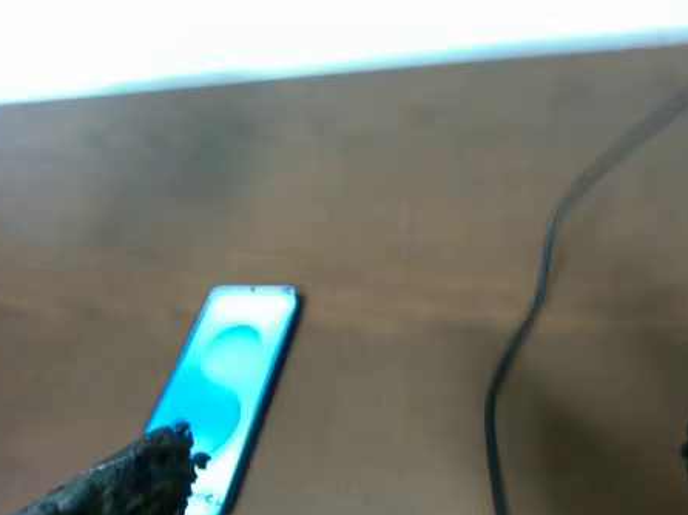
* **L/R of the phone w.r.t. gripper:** left
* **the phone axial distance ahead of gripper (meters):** 0.193
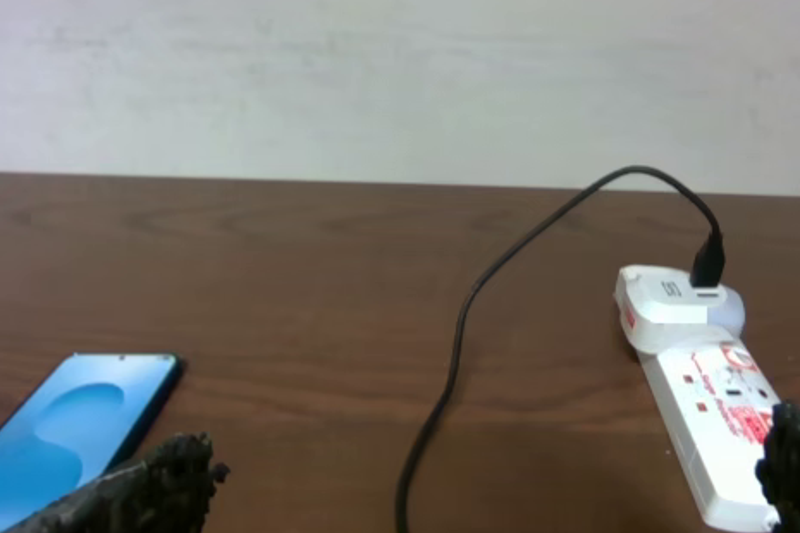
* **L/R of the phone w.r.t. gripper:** left
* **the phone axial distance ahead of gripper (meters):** 0.163
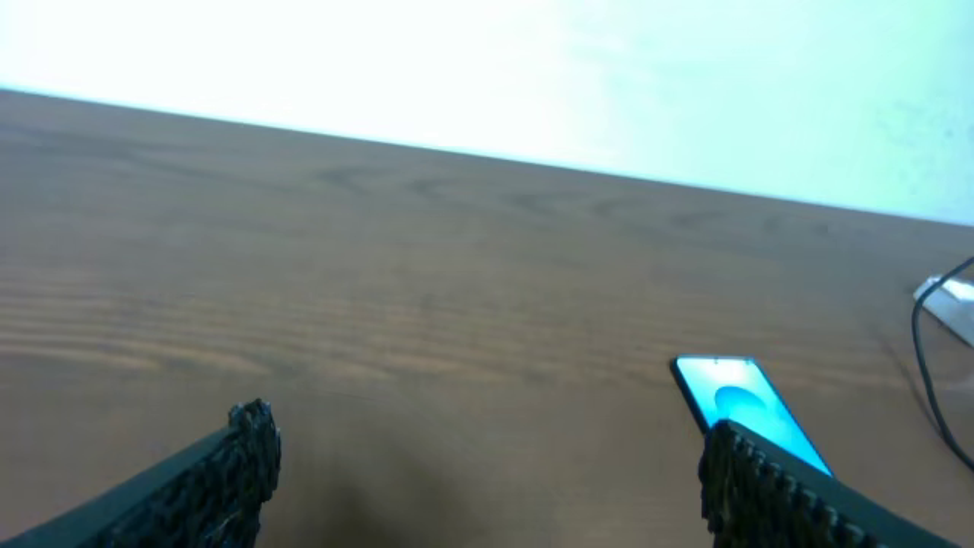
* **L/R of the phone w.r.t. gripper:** right
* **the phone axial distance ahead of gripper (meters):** 0.217
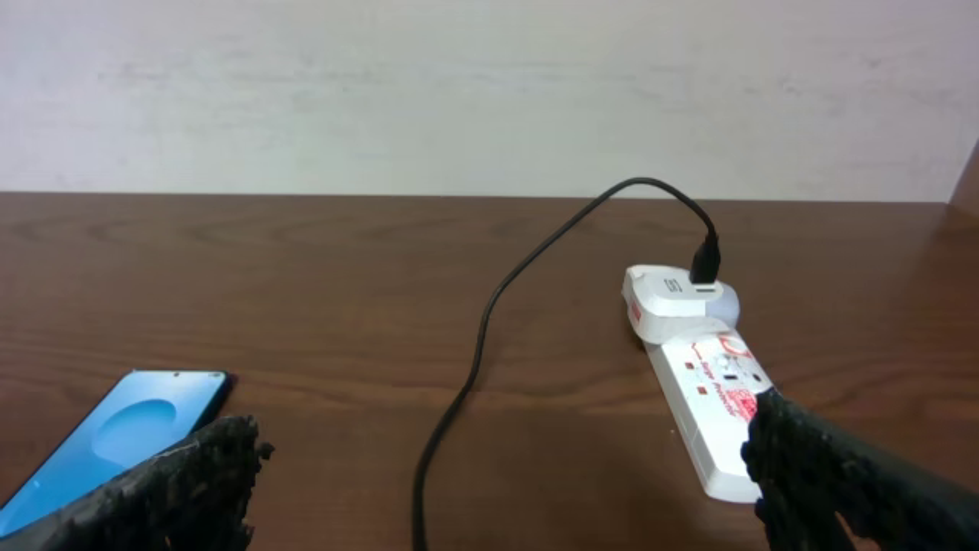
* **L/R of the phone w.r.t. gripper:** left
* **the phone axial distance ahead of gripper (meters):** 0.175
